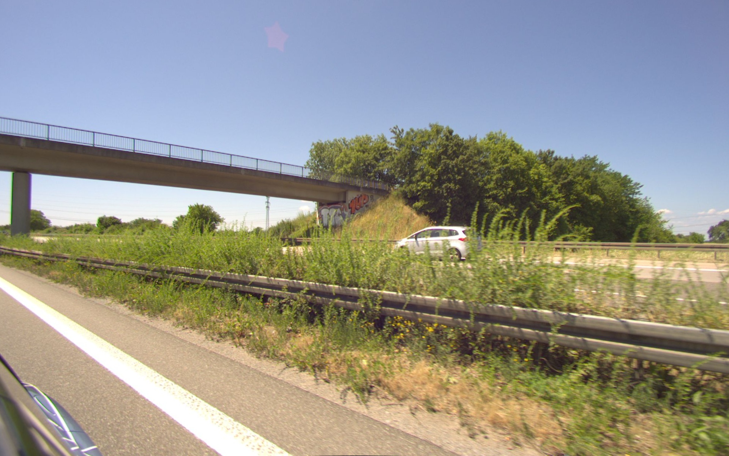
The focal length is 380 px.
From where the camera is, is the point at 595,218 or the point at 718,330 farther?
the point at 595,218

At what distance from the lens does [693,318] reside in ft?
9.18

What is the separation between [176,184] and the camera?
31273 mm

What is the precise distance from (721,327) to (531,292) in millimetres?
1302

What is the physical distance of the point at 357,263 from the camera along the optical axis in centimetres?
544

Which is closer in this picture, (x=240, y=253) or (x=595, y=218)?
(x=240, y=253)

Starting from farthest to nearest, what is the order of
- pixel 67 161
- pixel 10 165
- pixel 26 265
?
pixel 67 161
pixel 10 165
pixel 26 265

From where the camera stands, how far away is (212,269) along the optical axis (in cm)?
809

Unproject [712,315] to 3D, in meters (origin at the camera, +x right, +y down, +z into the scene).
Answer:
(2.56, 0.63, 2.75)

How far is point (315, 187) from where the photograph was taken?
37954mm

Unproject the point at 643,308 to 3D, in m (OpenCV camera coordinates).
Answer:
(2.27, 0.63, 3.02)

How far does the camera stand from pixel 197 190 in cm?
3333

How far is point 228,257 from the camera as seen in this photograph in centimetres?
730

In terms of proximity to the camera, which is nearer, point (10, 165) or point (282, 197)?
point (10, 165)

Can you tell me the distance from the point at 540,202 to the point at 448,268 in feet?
139

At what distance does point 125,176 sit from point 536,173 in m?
42.4

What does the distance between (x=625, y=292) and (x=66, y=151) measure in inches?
1205

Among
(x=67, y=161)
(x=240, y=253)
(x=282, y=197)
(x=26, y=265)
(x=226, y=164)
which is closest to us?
(x=240, y=253)

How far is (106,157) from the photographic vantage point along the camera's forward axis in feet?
85.3

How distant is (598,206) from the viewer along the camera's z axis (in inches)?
2351

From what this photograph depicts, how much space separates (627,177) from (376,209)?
56.4 m

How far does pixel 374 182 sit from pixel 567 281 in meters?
49.7

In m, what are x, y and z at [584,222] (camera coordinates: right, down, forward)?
(35.21, -0.67, 59.00)
